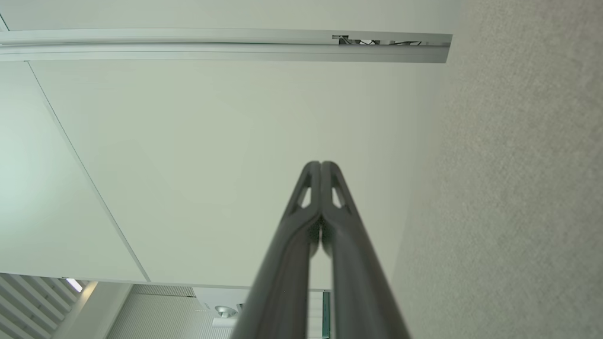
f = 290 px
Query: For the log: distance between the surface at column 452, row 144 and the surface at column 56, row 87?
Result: 0.892 metres.
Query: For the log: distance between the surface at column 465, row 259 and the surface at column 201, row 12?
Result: 0.636 metres.
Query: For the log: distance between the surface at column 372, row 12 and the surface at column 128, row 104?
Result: 0.623 metres.
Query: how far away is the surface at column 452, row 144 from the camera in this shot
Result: 0.300 metres.
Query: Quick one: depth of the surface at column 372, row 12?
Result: 0.558 metres.
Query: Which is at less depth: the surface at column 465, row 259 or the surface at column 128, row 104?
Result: The surface at column 465, row 259.
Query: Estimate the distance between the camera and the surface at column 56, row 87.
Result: 0.728 metres.
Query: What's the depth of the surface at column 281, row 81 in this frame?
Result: 0.672 metres.
